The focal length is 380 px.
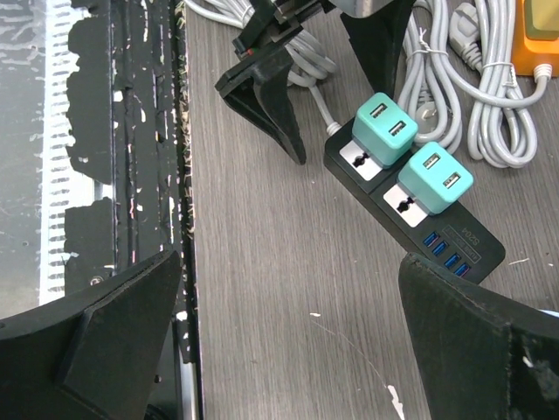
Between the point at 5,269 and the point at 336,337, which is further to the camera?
the point at 5,269

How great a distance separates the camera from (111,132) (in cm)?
35.3

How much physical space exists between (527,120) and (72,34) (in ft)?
1.390

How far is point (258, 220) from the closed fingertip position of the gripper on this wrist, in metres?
0.177

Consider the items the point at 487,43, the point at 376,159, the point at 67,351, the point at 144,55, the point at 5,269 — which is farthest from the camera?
the point at 144,55

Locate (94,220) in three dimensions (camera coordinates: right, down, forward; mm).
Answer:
(-161, 10, 335)

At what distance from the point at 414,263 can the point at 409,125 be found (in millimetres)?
148

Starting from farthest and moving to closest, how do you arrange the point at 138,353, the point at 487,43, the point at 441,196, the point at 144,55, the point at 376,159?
the point at 144,55, the point at 487,43, the point at 376,159, the point at 441,196, the point at 138,353

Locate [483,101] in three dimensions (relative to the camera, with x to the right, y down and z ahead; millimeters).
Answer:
(163, -86, 295)

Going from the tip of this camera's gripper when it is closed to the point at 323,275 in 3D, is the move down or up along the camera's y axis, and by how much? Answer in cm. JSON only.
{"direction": "down", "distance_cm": 3.4}

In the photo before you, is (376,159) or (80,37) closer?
(376,159)

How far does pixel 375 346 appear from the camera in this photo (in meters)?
0.293

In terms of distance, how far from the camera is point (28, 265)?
33.2cm

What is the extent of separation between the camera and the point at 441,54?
310 mm

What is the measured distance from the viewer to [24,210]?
0.344 metres

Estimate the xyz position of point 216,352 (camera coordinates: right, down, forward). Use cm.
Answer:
(-5.1, 11.4, 30.4)

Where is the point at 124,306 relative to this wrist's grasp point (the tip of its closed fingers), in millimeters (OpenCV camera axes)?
(-45, 7, -44)

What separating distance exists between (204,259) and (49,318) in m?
0.240

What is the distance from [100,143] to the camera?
0.351 meters

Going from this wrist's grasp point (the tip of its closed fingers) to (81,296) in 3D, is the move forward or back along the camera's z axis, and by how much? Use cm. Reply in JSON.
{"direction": "back", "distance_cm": 4.9}

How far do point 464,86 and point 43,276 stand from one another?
0.385 metres

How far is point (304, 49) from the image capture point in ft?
1.039

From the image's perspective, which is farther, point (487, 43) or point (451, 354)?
point (487, 43)

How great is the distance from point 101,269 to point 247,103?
188 mm

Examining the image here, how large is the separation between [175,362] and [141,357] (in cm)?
20.5

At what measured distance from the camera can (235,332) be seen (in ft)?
1.005

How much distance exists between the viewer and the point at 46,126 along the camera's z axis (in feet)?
1.183
